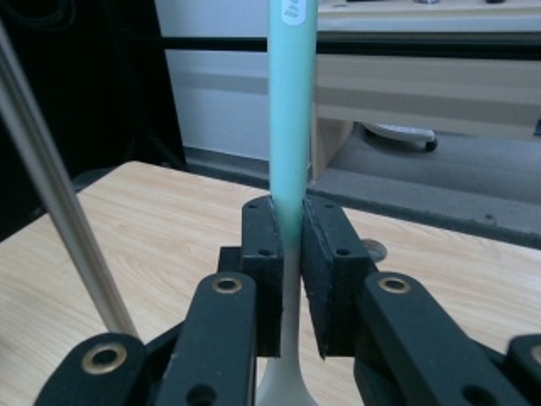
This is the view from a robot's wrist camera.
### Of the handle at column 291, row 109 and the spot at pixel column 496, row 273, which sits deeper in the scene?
spot at pixel column 496, row 273

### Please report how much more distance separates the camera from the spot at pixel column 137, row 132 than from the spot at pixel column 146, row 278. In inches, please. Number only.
45

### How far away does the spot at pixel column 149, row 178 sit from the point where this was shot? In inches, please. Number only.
28

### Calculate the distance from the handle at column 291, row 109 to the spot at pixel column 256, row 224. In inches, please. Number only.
1

